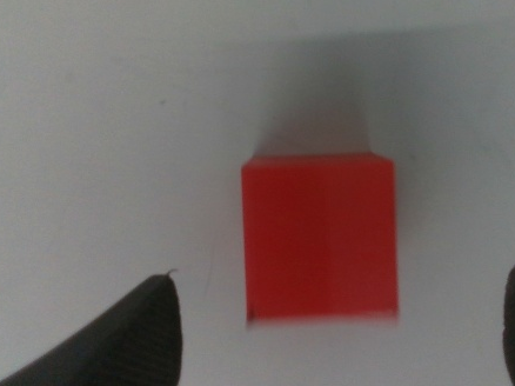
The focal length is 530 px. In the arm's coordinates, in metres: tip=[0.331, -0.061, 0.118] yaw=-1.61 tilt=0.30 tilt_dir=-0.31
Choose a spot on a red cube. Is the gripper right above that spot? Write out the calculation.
Red cube: pixel (319, 214)
Spot straight below the gripper: (328, 255)
Offset right in the image ≈ -0.003 m
Offset up in the image ≈ 0.013 m
Image right, in the arm's axes = (cos(yaw), sin(yaw)) = (cos(-1.61), sin(-1.61)) = (-0.039, -0.999)
Image up, in the arm's axes = (-sin(yaw), cos(yaw)) = (0.999, -0.039)
Move = offset right * image right + offset up * image up = -0.003 * (-0.039, -0.999) + 0.013 * (0.999, -0.039) = (0.013, 0.002) m
New position = tip + move = (0.331, -0.061) + (0.013, 0.002) = (0.344, -0.059) m
Length of the move = sqrt(0.013^2 + 0.002^2) = 0.013 m
Lined up (within 0.02 m)? 0.013 < 0.02, so yes
